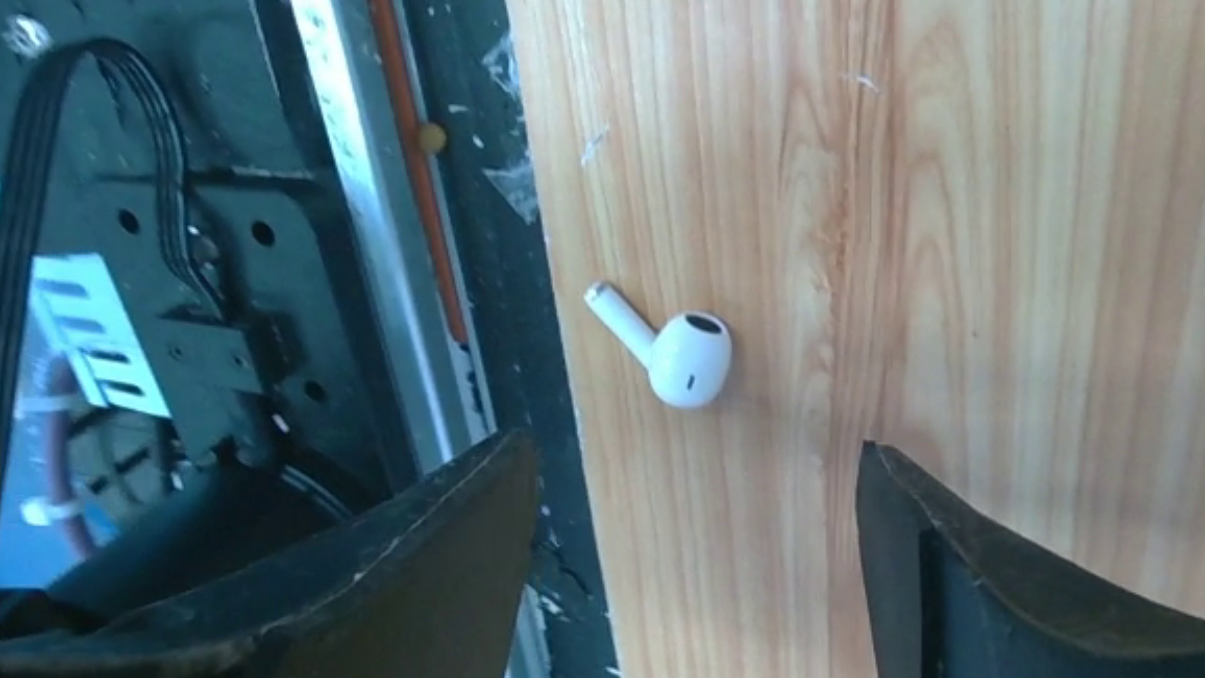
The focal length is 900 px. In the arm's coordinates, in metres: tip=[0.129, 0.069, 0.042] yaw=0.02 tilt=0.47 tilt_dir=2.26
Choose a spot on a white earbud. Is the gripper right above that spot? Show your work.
White earbud: at (682, 353)
Spot straight below the gripper: (751, 363)
Offset right in the image ≈ -0.010 m
Offset up in the image ≈ 0.006 m
Image right, in the arm's axes = (cos(yaw), sin(yaw)) = (cos(0.02), sin(0.02)) = (1.000, 0.020)
Image up, in the arm's axes = (-sin(yaw), cos(yaw)) = (-0.020, 1.000)
Move = offset right * image right + offset up * image up = -0.010 * (1.000, 0.020) + 0.006 * (-0.020, 1.000) = (-0.010, 0.006) m
Goal = tip + move = (0.129, 0.069) + (-0.010, 0.006) = (0.119, 0.075) m
Length of the move = sqrt((-0.010)^2 + 0.006^2) = 0.012 m
Lined up (within 0.02 m)? 0.012 < 0.02, so yes
